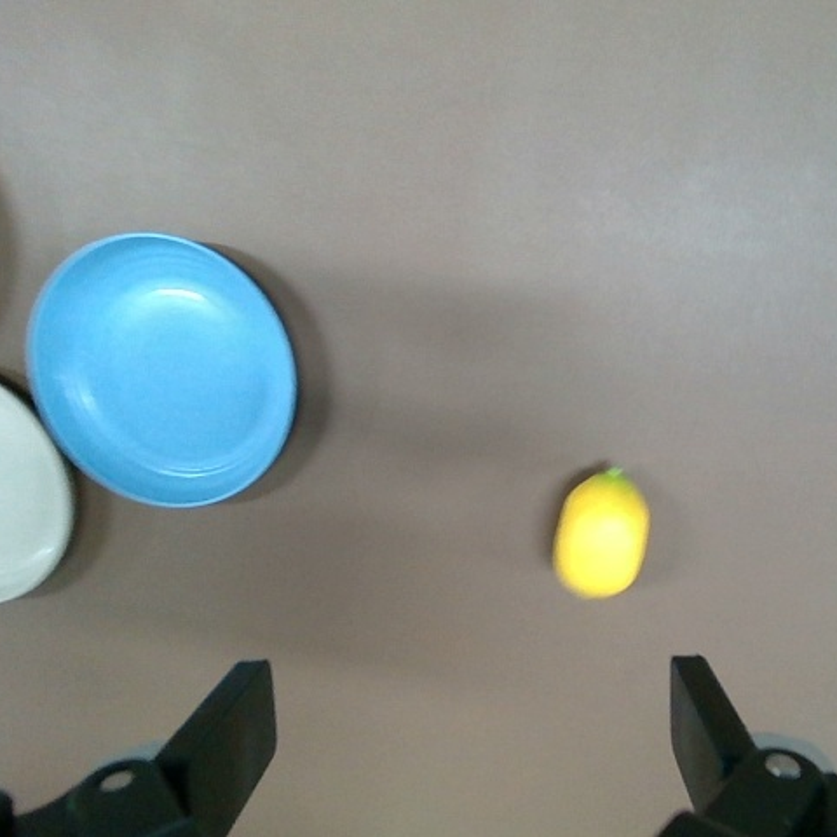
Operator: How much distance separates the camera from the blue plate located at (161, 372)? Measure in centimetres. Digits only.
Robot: 50.0
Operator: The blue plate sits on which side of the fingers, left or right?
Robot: left
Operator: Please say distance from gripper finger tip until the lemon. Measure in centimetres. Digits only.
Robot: 27.6
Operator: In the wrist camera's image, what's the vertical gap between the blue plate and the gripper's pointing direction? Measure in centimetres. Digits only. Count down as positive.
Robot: -5.7
